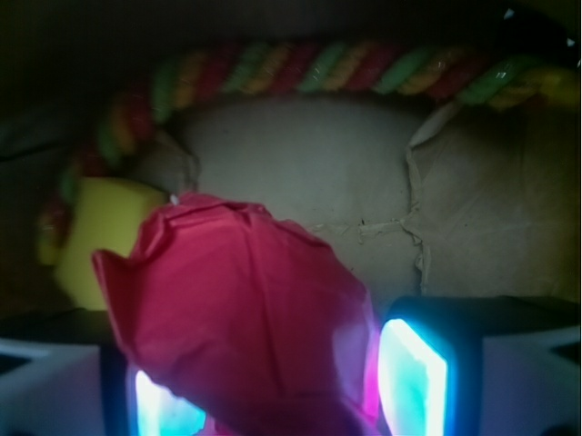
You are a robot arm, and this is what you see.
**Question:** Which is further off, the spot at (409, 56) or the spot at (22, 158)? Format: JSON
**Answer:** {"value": "spot at (22, 158)"}

